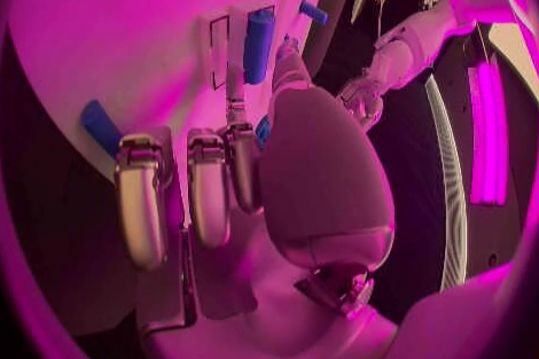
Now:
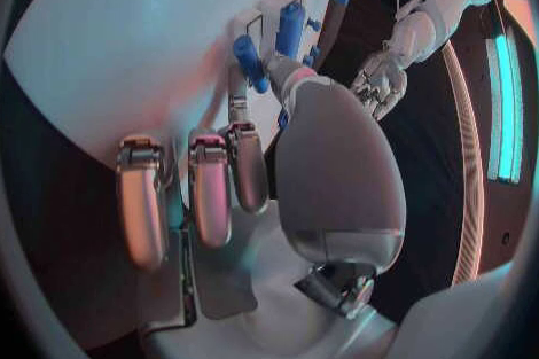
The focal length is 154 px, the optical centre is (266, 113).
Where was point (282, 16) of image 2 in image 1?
[251, 20]
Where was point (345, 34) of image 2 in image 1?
[330, 64]
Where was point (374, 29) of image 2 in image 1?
[359, 61]
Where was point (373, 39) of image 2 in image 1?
[357, 70]
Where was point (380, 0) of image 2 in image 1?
[366, 34]
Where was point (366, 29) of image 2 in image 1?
[351, 60]
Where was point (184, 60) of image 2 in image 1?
[148, 46]
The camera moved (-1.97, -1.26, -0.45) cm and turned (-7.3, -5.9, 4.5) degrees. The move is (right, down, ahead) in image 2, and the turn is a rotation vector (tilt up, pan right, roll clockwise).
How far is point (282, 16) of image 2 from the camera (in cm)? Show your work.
In image 1: (251, 20)
Lens distortion: too large to triangulate
Depth by eye ≈ 11.8 cm
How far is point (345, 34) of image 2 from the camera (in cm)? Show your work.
In image 1: (330, 64)
Lens distortion: too large to triangulate
Depth by eye ≈ 126.6 cm
